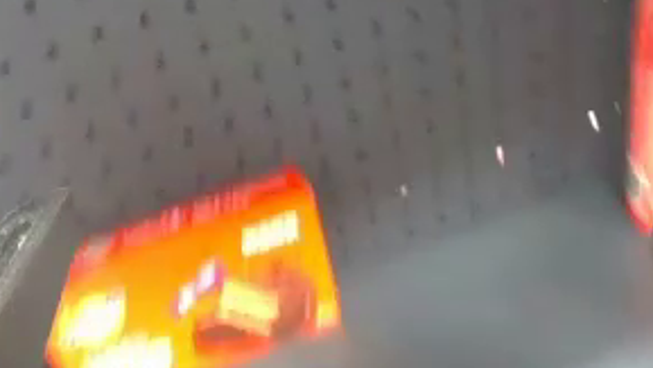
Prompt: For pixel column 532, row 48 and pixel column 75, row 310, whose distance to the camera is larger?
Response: pixel column 532, row 48

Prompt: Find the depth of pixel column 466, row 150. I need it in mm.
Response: 520

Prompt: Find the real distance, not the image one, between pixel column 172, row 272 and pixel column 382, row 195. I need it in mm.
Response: 157

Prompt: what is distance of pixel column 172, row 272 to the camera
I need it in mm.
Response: 429

